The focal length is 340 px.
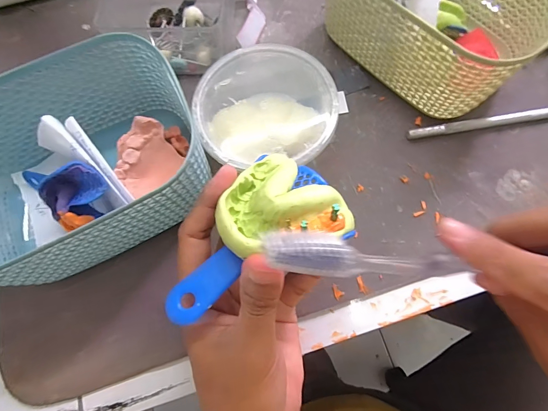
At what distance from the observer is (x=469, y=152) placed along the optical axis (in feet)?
0.860

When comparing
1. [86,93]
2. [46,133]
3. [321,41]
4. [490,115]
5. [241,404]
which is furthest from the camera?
[321,41]

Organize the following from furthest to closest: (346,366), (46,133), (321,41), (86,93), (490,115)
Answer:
(346,366), (321,41), (490,115), (86,93), (46,133)

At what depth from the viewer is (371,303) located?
240mm

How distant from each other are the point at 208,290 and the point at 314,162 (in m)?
0.136

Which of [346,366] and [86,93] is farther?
[346,366]

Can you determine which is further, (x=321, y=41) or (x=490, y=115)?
(x=321, y=41)

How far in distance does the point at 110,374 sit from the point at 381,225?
217 millimetres

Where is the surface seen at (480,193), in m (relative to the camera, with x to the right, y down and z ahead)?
(0.157, -0.010, 0.254)

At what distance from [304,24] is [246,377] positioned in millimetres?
294

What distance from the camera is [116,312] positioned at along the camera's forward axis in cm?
24.6

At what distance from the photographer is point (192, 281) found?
18.2cm

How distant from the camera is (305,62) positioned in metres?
0.246

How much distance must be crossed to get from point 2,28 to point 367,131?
35.7cm

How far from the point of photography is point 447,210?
0.251 meters

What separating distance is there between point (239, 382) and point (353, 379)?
0.881 meters

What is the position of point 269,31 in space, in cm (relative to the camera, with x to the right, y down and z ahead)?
(-0.4, -16.3, 30.7)

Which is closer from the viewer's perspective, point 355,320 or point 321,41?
point 355,320

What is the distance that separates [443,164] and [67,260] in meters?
0.273

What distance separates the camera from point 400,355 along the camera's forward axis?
3.020 ft

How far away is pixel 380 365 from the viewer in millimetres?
931

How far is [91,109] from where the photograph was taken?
25.8 centimetres

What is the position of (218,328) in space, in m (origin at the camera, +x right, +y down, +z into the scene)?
(-0.030, 0.066, 0.186)
